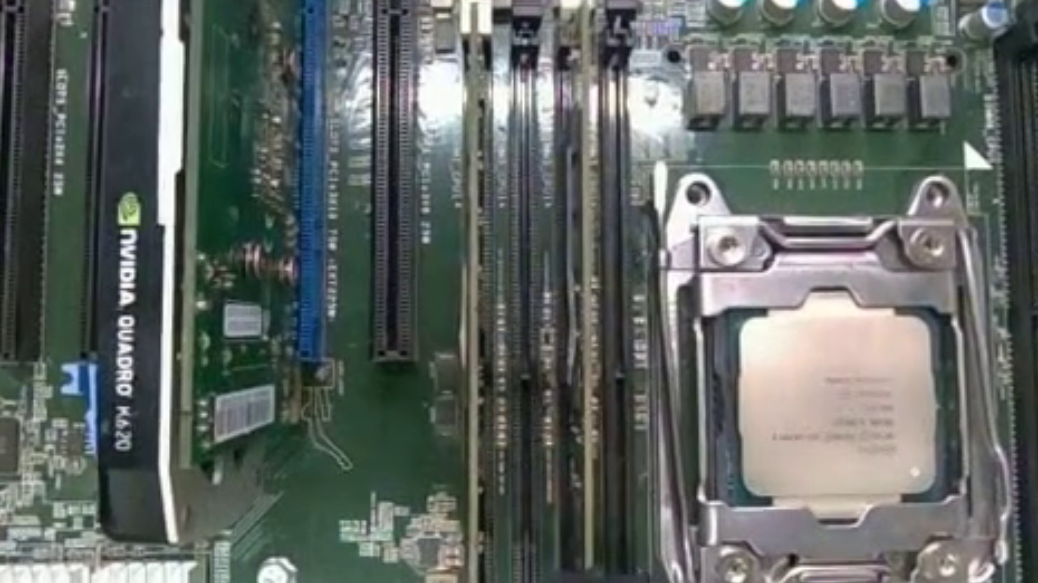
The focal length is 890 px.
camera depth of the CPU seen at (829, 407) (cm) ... 19
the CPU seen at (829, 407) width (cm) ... 4
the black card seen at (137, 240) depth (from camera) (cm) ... 12
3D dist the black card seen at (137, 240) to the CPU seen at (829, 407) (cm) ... 14
